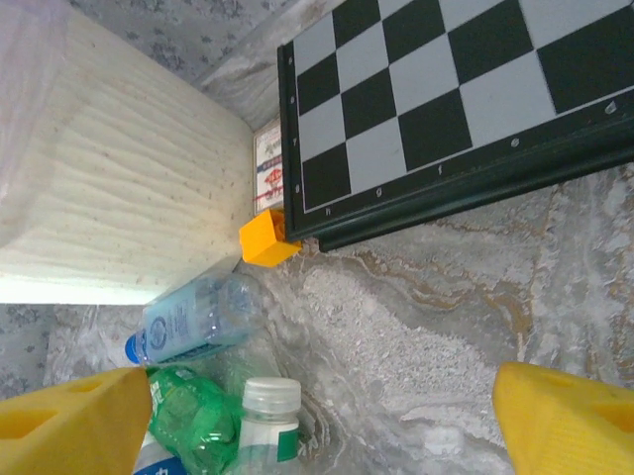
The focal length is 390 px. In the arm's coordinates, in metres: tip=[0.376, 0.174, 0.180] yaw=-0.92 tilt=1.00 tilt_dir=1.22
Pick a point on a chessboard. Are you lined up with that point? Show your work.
Chessboard: pixel (446, 89)
Going straight down, the gripper lands at: (511, 375)
Error right in the picture: about 0.004 m
Error up in the picture: about 0.157 m
Picture right, in the arm's axes = (cos(yaw), sin(yaw)) = (cos(-0.92), sin(-0.92)) = (0.606, -0.796)
Picture up, in the arm's axes = (-sin(yaw), cos(yaw)) = (0.796, 0.606)
Move = error right * picture right + error up * picture up = 0.004 * (0.606, -0.796) + 0.157 * (0.796, 0.606) = (0.127, 0.092) m
New position = tip + move = (0.376, 0.174) + (0.127, 0.092) = (0.503, 0.266) m
Length of the move = sqrt(0.127^2 + 0.092^2) = 0.157 m
Lined up (within 0.02 m)? 0.157 >= 0.02, so no
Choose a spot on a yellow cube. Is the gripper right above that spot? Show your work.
Yellow cube: pixel (267, 239)
Going straight down, the gripper lands at: (511, 375)
Error right in the picture: about -0.153 m
Error up in the picture: about 0.104 m
Picture right, in the arm's axes = (cos(yaw), sin(yaw)) = (cos(-0.92), sin(-0.92)) = (0.606, -0.796)
Picture up, in the arm's axes = (-sin(yaw), cos(yaw)) = (0.796, 0.606)
Move = error right * picture right + error up * picture up = -0.153 * (0.606, -0.796) + 0.104 * (0.796, 0.606) = (-0.010, 0.185) m
New position = tip + move = (0.376, 0.174) + (-0.010, 0.185) = (0.366, 0.359) m
Length of the move = sqrt((-0.010)^2 + 0.185^2) = 0.185 m
Lined up (within 0.02 m)? 0.185 >= 0.02, so no
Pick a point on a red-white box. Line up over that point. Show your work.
Red-white box: pixel (267, 163)
Going straight down, the gripper lands at: (511, 375)
Error right in the picture: about -0.166 m
Error up in the picture: about 0.182 m
Picture right, in the arm's axes = (cos(yaw), sin(yaw)) = (cos(-0.92), sin(-0.92)) = (0.606, -0.796)
Picture up, in the arm's axes = (-sin(yaw), cos(yaw)) = (0.796, 0.606)
Move = error right * picture right + error up * picture up = -0.166 * (0.606, -0.796) + 0.182 * (0.796, 0.606) = (0.044, 0.242) m
New position = tip + move = (0.376, 0.174) + (0.044, 0.242) = (0.420, 0.416) m
Length of the move = sqrt(0.044^2 + 0.242^2) = 0.246 m
Lined up already (within 0.02 m)? 0.246 >= 0.02, so no
